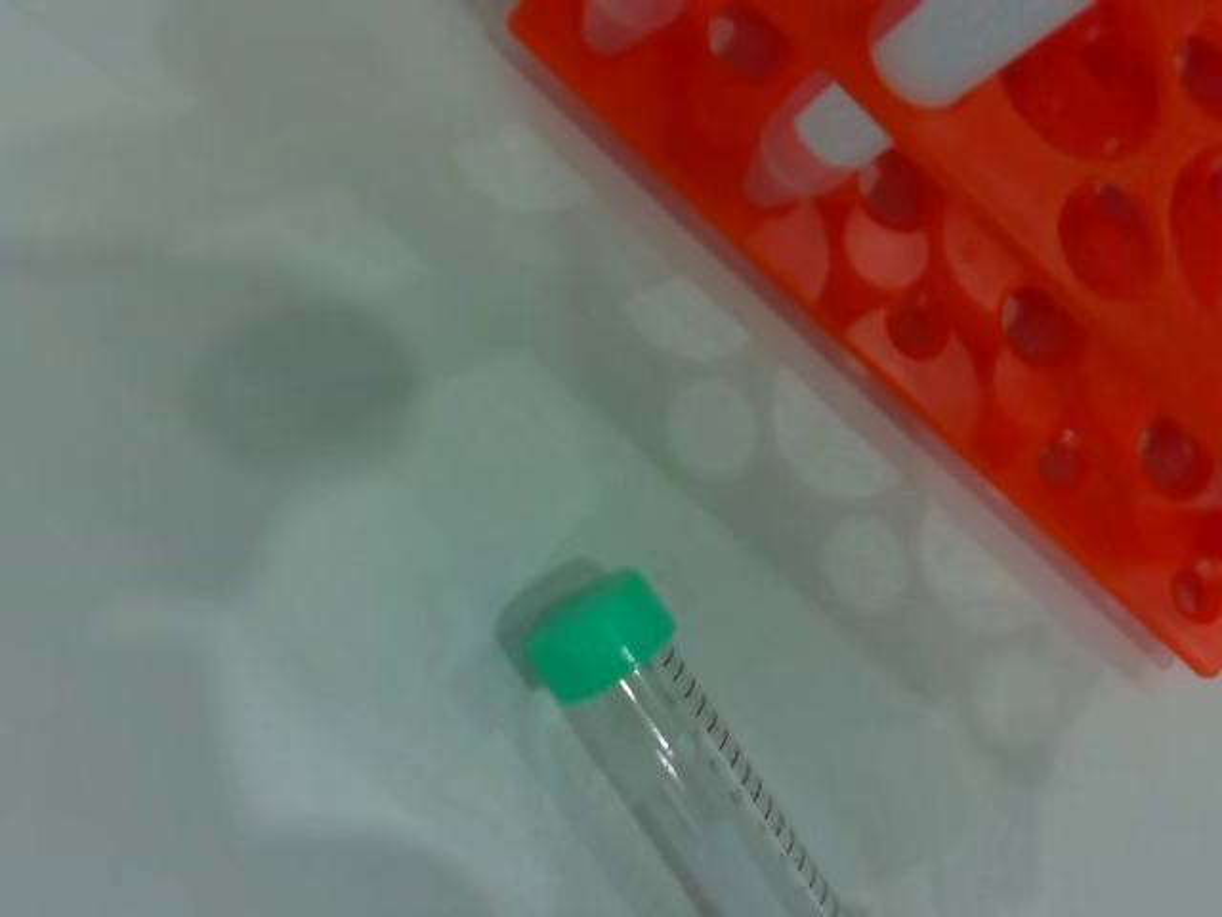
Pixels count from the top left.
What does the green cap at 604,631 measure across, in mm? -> Just about 21 mm.
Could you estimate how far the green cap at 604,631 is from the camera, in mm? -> About 163 mm from the camera.
